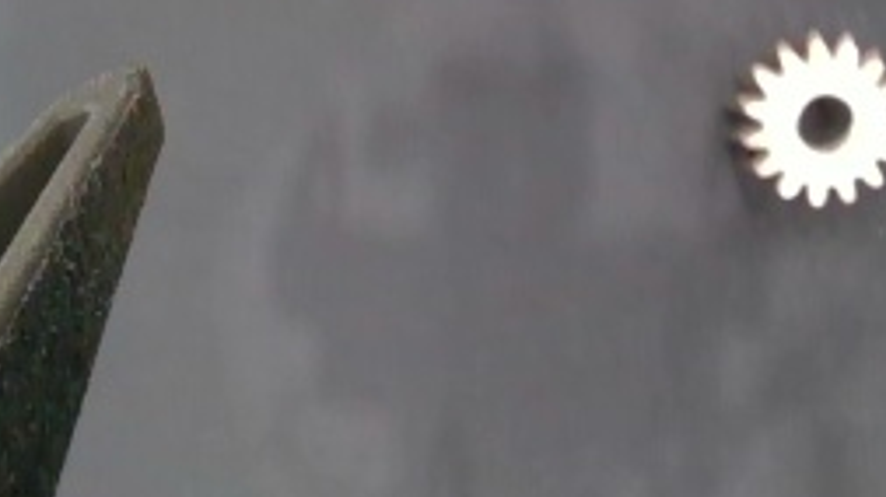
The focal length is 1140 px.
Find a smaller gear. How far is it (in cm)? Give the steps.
Pixel: (828, 124)
Edges: (810, 33), (831, 196)
Span in the image = √((831 - 810)² + (196 - 33)²) = 164 px
True span ≈ 4.2 cm
Depth = focal length × true span / span in the image = 1140 × 4.2 / 164 = 29.2 cm
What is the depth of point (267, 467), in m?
0.318
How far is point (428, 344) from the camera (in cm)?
31.6
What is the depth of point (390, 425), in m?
0.318
